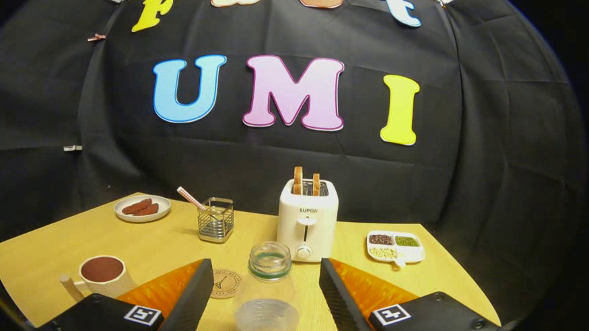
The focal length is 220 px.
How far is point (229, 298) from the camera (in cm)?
30.8
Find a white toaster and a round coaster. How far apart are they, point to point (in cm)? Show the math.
White toaster: at (307, 212), depth ≈ 40.2 cm
Round coaster: at (226, 279), depth ≈ 35.9 cm
Difference in the image plane ≈ 20.7 cm
Depth difference = 40.2 - 35.9 = 4.3 cm
Straight-line distance = √(difference in the image plane² + depth difference²) = √(20.7² + 4.3²) = 21.1 cm
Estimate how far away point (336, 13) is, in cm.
63.4
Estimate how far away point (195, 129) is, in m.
0.77
